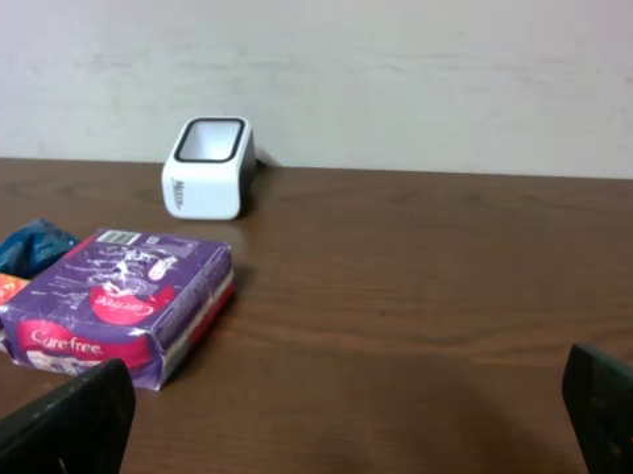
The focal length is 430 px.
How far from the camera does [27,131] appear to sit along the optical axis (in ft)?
2.170

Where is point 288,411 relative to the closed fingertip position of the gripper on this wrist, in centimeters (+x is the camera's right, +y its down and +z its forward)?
(-2.3, 7.9, 18.3)

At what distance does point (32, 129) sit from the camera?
65.9cm

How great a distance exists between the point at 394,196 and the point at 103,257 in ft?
1.098

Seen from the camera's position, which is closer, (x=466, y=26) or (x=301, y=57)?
(x=466, y=26)

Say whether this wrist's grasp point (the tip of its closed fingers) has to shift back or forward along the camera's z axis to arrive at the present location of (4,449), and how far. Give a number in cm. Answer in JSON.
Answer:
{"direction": "back", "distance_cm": 3.1}

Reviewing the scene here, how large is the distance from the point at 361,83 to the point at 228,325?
35.9cm

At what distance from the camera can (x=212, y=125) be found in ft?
1.713

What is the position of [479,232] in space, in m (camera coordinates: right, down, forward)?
(0.176, -0.005, 0.452)

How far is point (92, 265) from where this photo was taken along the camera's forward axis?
32.5 centimetres

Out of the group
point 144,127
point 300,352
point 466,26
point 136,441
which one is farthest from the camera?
point 144,127

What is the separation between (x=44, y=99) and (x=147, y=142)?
0.155m

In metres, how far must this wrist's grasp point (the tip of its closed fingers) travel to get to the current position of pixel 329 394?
0.205

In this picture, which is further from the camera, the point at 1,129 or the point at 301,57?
the point at 1,129

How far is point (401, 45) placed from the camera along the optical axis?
517mm

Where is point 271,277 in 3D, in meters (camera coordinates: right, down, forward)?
(-0.042, 0.037, 0.402)

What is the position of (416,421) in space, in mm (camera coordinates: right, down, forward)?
(63, 116, 265)

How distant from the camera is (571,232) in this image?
0.444 meters

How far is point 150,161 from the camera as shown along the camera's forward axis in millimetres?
655

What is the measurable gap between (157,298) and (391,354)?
0.553ft

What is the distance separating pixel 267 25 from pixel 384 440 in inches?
19.04

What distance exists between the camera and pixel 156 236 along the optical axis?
1.183 feet

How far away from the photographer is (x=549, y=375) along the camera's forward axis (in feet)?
0.947

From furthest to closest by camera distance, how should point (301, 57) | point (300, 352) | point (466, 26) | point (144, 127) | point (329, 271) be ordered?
point (144, 127) → point (301, 57) → point (466, 26) → point (329, 271) → point (300, 352)

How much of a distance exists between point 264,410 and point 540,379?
0.188m

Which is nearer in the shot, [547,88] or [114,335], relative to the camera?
[114,335]

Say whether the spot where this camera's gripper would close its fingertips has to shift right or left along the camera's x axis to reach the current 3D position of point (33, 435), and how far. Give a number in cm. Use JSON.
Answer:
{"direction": "left", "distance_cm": 4.9}
